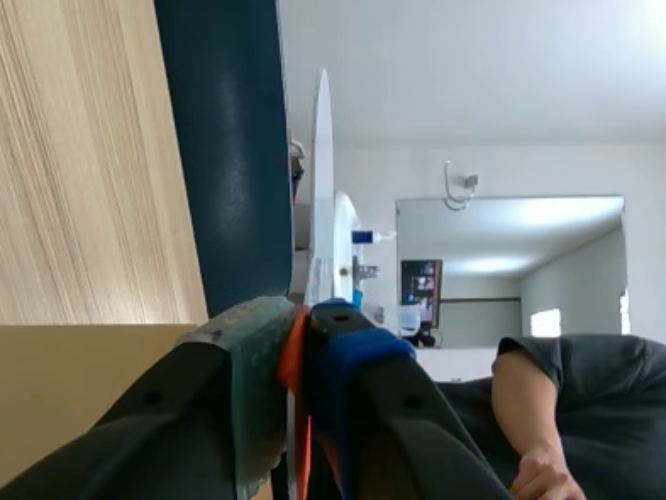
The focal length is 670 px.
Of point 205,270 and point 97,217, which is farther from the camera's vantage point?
point 205,270

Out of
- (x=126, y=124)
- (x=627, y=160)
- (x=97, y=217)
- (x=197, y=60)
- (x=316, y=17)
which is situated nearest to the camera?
(x=97, y=217)

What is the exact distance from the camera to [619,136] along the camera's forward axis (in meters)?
2.523

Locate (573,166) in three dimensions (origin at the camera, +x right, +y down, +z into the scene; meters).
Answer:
(0.947, -0.325, 2.595)

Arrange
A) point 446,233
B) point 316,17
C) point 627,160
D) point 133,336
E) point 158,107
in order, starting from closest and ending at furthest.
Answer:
point 133,336 → point 158,107 → point 316,17 → point 627,160 → point 446,233

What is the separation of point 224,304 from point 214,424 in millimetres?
549

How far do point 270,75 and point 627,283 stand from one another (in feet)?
7.351

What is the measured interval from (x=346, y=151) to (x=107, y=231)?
7.768ft

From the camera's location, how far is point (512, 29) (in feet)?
6.071

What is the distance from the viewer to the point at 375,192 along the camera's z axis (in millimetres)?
2702

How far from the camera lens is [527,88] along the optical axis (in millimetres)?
2183

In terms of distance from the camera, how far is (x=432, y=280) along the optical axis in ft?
9.334

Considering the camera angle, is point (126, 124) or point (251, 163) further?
point (251, 163)

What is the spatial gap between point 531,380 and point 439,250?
2.064 meters

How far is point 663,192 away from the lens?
8.287ft

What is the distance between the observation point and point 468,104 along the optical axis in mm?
2316

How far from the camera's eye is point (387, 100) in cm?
233.3

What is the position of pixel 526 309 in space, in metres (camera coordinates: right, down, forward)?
(0.906, 0.279, 3.056)

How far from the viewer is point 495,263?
306.8cm

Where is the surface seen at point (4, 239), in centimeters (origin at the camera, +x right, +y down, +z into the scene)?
(-14.5, -0.4, 30.0)

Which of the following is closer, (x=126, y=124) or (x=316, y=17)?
(x=126, y=124)

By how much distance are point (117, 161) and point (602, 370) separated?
0.846 meters

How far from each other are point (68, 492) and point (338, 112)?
95.80 inches
